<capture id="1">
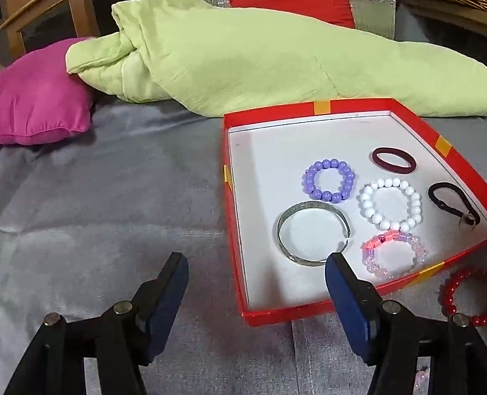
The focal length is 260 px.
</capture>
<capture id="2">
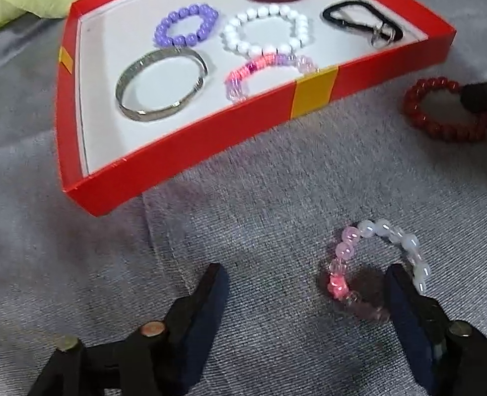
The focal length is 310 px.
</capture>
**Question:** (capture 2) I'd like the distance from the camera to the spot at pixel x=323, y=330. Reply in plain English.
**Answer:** 0.113 metres.

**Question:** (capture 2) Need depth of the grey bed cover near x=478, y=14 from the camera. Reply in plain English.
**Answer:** Depth: 0.231 metres.

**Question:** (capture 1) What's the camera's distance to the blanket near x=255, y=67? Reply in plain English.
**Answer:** The depth is 0.338 metres.

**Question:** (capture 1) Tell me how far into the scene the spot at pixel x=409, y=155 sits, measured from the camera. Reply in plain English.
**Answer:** Roughly 0.253 metres.

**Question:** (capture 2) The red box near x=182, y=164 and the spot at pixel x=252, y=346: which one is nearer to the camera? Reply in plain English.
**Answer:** The spot at pixel x=252, y=346, it seems.

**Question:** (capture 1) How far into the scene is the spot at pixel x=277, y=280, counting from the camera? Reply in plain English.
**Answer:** About 0.187 metres.

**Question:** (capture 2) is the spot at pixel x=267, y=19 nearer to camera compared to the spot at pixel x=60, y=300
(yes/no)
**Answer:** No

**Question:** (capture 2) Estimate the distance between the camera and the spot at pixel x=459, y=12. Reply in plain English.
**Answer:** Roughly 0.231 metres.

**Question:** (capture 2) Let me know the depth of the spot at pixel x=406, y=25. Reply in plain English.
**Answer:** The depth is 0.195 metres.

